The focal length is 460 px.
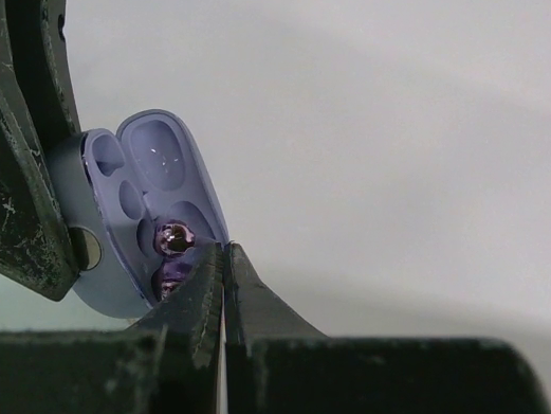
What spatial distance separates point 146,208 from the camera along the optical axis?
0.491 feet

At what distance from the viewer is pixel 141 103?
2.082ft

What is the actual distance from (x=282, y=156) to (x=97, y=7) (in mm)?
357

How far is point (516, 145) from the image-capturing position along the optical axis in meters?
0.504

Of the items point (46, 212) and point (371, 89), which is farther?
point (371, 89)

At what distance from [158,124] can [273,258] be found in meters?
0.465

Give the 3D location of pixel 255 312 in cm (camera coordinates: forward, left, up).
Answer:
(8.8, 0.4, -2.0)

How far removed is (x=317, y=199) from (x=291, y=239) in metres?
0.063

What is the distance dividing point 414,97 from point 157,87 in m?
0.338

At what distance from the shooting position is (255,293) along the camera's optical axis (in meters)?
0.099

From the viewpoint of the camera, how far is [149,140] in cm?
15.1

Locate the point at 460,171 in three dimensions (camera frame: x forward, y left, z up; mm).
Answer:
(523, -201, 40)

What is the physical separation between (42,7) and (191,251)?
90 mm

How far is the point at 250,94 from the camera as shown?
23.01 inches

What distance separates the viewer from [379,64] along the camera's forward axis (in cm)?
53.3

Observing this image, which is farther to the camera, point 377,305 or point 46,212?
point 377,305

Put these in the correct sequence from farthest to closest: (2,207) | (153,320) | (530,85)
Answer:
1. (530,85)
2. (2,207)
3. (153,320)

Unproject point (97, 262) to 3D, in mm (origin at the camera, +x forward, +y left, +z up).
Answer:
(139, 56, -17)

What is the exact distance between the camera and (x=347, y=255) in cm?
57.4

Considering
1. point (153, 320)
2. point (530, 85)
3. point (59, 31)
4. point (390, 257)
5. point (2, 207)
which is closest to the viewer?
point (153, 320)

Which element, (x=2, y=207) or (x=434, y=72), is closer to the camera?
(x=2, y=207)

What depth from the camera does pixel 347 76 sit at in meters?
0.546

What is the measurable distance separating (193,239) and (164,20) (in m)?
0.544
